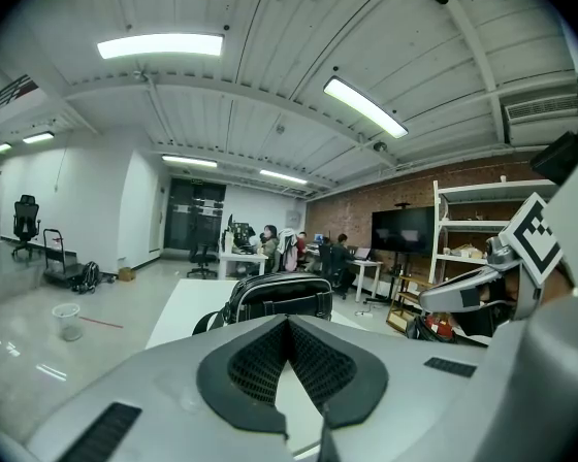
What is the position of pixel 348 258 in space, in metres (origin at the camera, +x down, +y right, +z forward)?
(0.501, 1.102, 2.763)

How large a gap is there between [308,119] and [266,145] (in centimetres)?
134.7

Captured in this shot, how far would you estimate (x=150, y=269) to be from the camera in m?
2.640

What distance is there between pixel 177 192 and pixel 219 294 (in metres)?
4.895

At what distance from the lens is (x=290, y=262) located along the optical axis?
249.8 cm

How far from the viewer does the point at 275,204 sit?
5.161 meters

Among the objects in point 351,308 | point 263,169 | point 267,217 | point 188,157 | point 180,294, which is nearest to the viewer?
point 180,294

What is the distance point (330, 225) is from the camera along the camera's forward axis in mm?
4491

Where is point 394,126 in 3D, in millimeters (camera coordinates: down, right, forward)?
(-1250, 1250, 1459)

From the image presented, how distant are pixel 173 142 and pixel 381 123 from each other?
3.781m

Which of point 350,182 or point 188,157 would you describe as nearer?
point 188,157

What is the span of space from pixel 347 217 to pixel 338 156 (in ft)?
5.228

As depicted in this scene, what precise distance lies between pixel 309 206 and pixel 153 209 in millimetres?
4867

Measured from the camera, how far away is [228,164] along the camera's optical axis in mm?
3864

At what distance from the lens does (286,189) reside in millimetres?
5025

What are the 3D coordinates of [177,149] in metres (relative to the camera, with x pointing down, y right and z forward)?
(-1.868, -2.467, 2.798)

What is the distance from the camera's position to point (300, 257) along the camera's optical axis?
3980mm

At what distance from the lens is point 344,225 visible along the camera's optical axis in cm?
400.9

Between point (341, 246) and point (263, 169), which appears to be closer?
point (341, 246)

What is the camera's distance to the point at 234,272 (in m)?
2.189

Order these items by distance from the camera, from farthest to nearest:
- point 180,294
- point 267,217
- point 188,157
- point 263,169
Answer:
point 267,217 → point 263,169 → point 188,157 → point 180,294

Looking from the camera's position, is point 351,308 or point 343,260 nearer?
point 351,308

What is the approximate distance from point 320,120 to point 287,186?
9.441 feet
